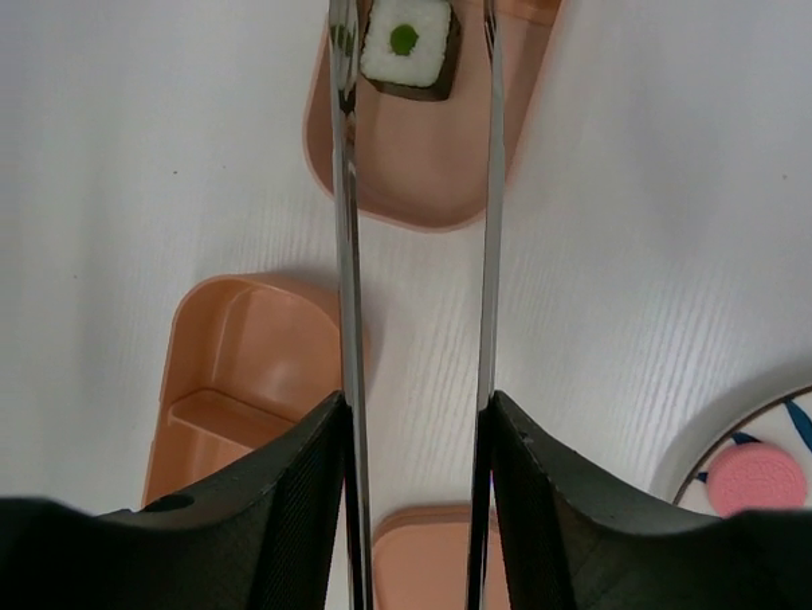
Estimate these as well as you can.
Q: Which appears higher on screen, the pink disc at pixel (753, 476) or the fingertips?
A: In the image, the fingertips appear higher than the pink disc at pixel (753, 476).
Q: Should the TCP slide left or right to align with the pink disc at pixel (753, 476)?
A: I'm going with right.
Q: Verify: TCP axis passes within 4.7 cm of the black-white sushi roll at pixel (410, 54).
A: yes
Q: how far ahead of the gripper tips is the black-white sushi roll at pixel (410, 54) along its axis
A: 17.5 cm ahead.
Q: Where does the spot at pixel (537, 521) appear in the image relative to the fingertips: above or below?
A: The spot at pixel (537, 521) appears below the fingertips in the image.
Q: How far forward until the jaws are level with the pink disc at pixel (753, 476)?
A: Around 2.8 cm to go.
